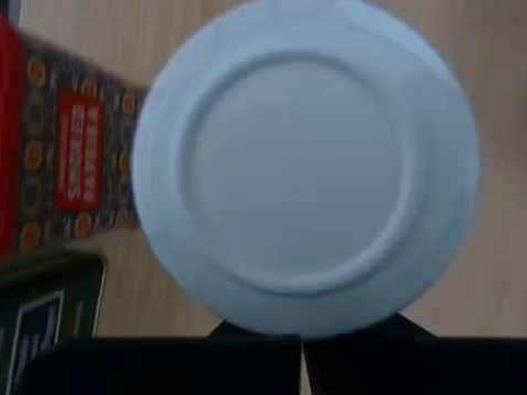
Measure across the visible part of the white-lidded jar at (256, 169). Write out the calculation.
Actual size ≈ 6.5 cm
Edges: (132, 169), (480, 169)
Size in pixels = 480 - 132 = 348 px
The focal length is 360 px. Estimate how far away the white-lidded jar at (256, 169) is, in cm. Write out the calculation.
Distance = focal length * actual size / size in pixels = 360 * 6.5 / 348 = 6.7 cm
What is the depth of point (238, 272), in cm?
6.4
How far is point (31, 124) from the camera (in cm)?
9.6
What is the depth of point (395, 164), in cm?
6.4
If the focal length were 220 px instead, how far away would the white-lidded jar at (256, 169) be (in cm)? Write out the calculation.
Distance = focal length * actual size / size in pixels = 220 * 6.5 / 348 = 4.1 cm
